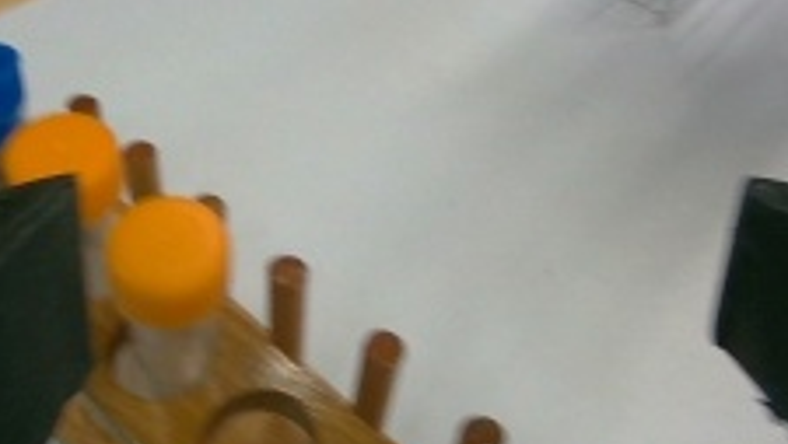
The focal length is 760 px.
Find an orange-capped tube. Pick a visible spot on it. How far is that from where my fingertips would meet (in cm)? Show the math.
Where the fingertips would meet: pixel (402, 234), depth ≈ 11.2 cm
Orange-capped tube: pixel (169, 239), depth ≈ 12.7 cm
Ahead = object depth - fingertip depth = 12.7 - 11.2 = 1.5 cm
Right of the fingertips ≈ -3.7 cm
Down from the fingertips ≈ 0.2 cm
Distance = sqrt(ahead^2 + right^2 + down^2) = sqrt(1.5^2 + (-3.7)^2 + 0.2^2) = 4.0 cm
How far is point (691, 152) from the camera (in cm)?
33.1
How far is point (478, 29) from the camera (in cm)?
38.7
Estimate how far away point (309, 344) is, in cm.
25.7
